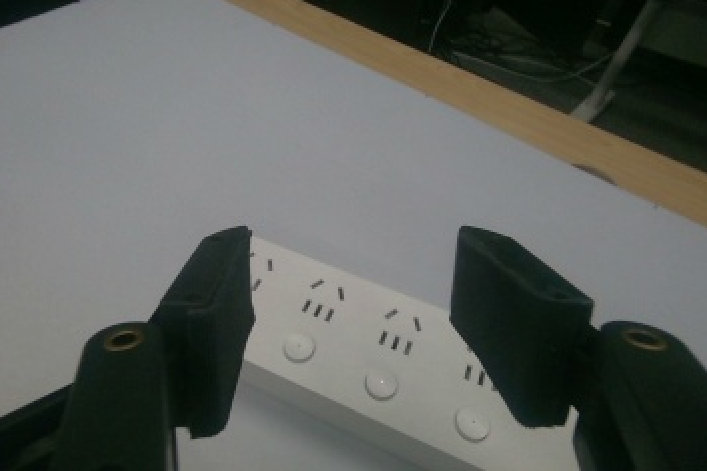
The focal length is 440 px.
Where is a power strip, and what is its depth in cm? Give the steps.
Pixel: (360, 356)
Endpoints: (374, 442), (436, 308)
Span in pixels = √((436 - 374)² + (442 - 308)²) = 148 px
True span ≈ 7.1 cm
Depth = focal length × true span / span in pixels = 440 × 7.1 / 148 = 21.1 cm
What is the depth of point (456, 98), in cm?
41.2
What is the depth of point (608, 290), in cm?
27.0
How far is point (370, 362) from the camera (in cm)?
20.2
